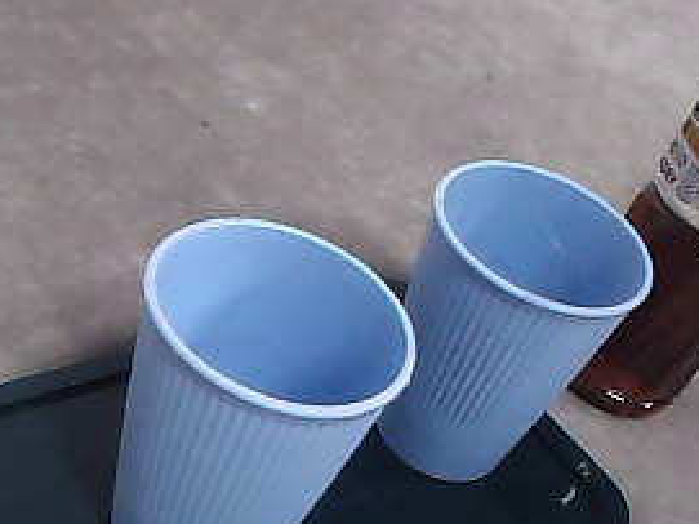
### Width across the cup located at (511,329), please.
7 cm

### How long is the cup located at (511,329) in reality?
12 cm

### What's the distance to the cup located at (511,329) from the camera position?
40 cm

